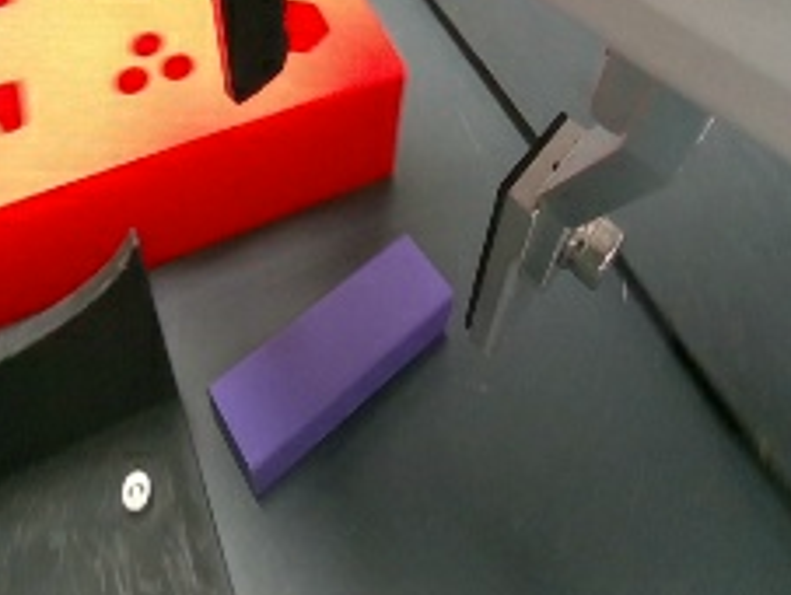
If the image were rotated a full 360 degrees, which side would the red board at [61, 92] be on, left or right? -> left
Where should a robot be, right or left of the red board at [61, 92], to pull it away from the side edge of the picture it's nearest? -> right
